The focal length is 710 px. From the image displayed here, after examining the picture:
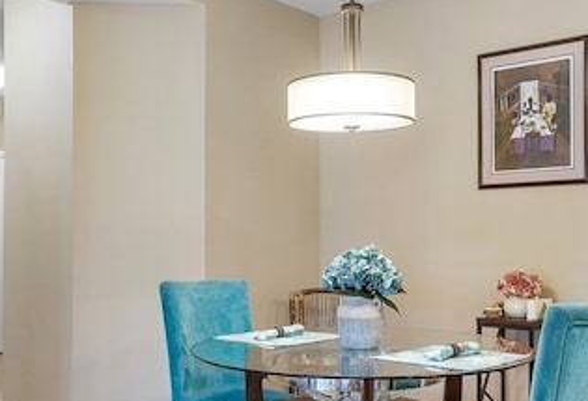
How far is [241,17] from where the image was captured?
169 inches

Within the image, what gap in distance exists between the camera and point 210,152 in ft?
13.4

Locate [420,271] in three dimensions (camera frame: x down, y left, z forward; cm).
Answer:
(42, -75, 419)

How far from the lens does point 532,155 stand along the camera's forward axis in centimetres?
374

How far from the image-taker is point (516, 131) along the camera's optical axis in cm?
381

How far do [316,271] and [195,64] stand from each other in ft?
5.03

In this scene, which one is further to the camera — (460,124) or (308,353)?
(460,124)

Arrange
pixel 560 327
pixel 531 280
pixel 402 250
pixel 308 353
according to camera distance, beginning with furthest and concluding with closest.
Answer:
1. pixel 402 250
2. pixel 531 280
3. pixel 308 353
4. pixel 560 327

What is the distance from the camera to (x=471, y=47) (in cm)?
404

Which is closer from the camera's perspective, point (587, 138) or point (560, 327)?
point (560, 327)

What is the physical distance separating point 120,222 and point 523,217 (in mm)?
2192

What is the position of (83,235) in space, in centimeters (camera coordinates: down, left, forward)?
(20, 115, 395)

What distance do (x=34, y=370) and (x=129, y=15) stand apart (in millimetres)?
2094

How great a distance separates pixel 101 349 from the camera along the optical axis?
155 inches

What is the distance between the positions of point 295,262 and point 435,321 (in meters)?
0.98

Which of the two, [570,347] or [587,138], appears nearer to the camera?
[570,347]

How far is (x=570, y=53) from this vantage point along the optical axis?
3.64m

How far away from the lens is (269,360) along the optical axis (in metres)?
2.33

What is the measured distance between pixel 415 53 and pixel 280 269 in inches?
60.4

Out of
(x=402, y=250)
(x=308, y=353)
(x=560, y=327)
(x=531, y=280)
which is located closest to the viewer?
(x=560, y=327)

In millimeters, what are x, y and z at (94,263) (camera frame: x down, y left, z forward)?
(354, 1095, 3952)

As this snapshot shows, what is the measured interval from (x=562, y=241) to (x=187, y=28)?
2333mm

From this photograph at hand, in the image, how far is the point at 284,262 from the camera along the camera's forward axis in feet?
14.6
